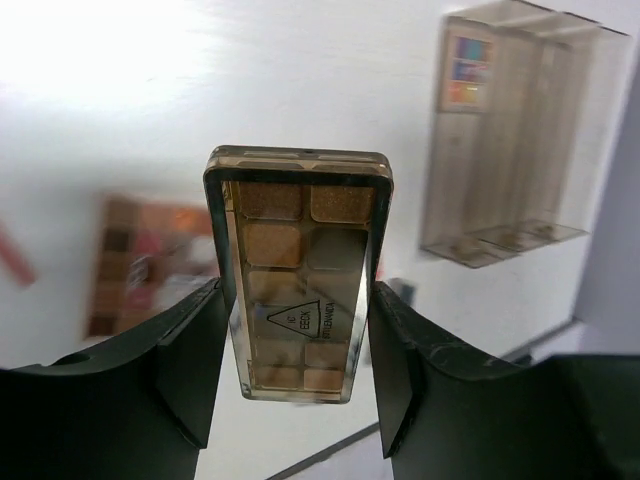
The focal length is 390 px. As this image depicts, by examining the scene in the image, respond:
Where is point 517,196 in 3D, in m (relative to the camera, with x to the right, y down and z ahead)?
(0.263, -0.061, 0.501)

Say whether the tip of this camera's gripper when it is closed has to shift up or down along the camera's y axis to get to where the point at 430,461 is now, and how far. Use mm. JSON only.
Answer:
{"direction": "down", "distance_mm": 23}

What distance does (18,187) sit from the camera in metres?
0.21

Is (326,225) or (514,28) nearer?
(326,225)

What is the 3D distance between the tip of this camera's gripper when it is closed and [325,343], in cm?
2.4

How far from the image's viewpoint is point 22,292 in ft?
0.75

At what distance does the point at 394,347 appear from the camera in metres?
0.10

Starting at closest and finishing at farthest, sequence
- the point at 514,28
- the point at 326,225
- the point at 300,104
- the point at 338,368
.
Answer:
1. the point at 326,225
2. the point at 338,368
3. the point at 300,104
4. the point at 514,28

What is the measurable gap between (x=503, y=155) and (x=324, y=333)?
0.41 metres

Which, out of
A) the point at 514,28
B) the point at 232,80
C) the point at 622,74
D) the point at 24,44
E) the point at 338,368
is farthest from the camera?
the point at 622,74

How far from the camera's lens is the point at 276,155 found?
0.11 meters

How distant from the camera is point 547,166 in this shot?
522mm

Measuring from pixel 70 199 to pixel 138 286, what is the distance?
0.222ft

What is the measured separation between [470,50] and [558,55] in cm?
17.4

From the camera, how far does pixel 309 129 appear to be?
304 mm

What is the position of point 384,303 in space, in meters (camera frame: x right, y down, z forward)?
(0.021, 0.017, 0.115)

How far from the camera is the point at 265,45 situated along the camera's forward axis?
0.27 meters

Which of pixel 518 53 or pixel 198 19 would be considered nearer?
pixel 198 19

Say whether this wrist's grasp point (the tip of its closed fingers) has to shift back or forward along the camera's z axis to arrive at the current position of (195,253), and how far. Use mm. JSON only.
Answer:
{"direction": "forward", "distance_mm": 125}

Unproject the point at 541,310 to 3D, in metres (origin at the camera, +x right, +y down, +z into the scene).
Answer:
(0.377, 0.110, 0.641)

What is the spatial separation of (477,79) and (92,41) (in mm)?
342

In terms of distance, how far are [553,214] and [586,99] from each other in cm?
16.1

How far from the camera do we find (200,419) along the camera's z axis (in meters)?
0.11

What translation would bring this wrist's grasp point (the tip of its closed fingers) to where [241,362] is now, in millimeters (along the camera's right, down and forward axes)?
(-24, 32, 10)

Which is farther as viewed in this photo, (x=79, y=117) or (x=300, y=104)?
(x=300, y=104)

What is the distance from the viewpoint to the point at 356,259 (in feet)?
0.41

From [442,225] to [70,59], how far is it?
0.36m
